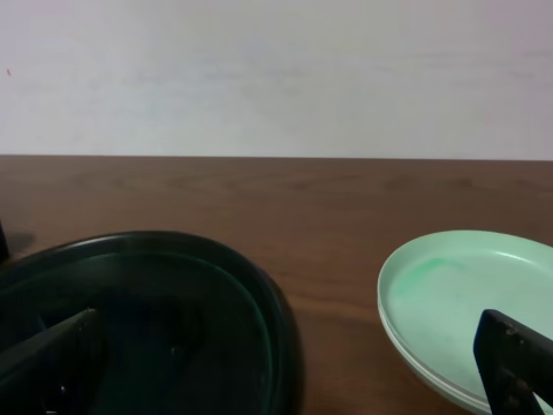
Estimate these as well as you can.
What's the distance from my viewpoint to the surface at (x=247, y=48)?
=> Along the camera's viewing axis, the surface at (x=247, y=48) is 57.4 cm out.
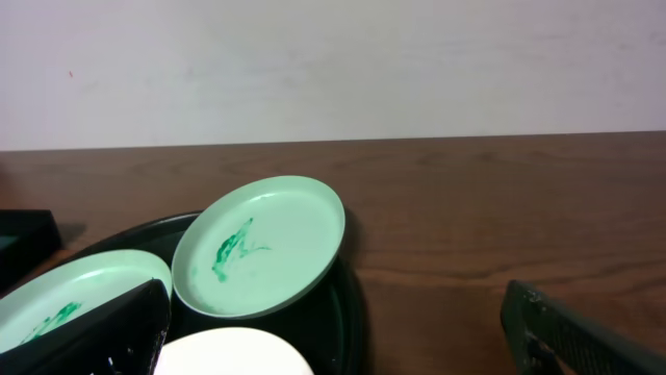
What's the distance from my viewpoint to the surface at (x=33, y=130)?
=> Along the camera's viewing axis, the surface at (x=33, y=130) is 77.7 cm out.
